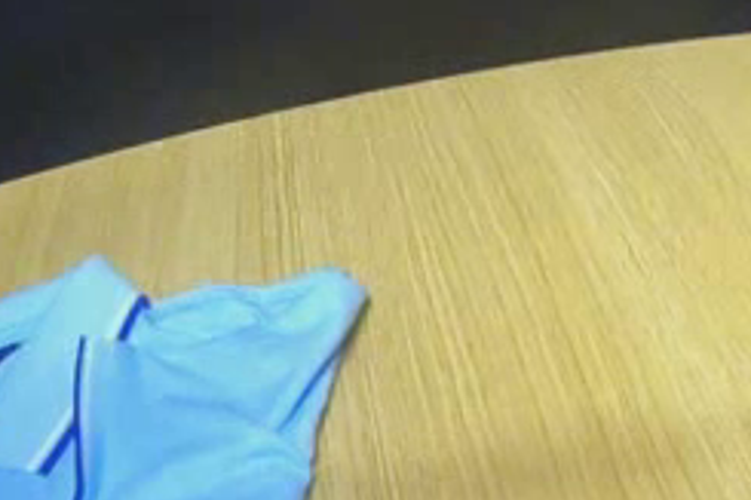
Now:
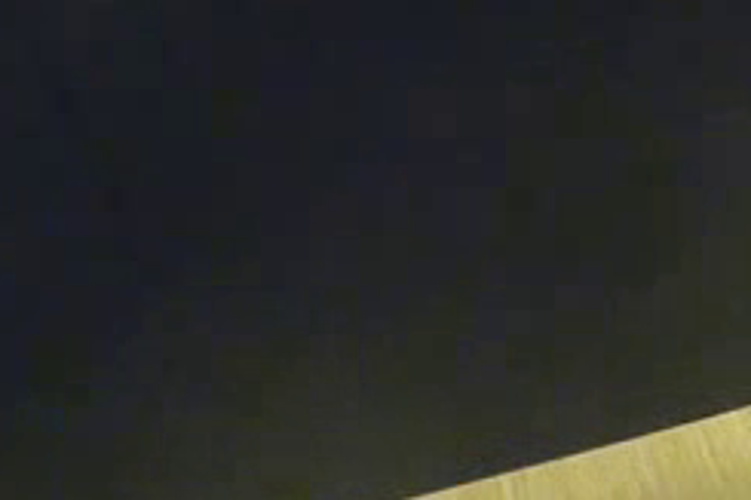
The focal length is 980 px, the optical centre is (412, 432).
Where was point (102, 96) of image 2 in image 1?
out of view
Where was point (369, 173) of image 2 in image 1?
out of view
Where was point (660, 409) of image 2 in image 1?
[383, 78]
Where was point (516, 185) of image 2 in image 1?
out of view
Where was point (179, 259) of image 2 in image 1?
out of view
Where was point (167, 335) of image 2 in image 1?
out of view
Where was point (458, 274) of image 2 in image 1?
out of view
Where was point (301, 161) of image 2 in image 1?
out of view
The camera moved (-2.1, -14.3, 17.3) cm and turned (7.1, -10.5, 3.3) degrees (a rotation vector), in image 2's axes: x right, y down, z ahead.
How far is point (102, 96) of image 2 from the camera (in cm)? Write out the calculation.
Match in image 1: out of view, so can't triangulate
Estimated depth ~ 20.5 cm
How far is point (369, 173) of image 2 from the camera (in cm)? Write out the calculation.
Match in image 1: out of view, so can't triangulate
Estimated depth ~ 23.6 cm
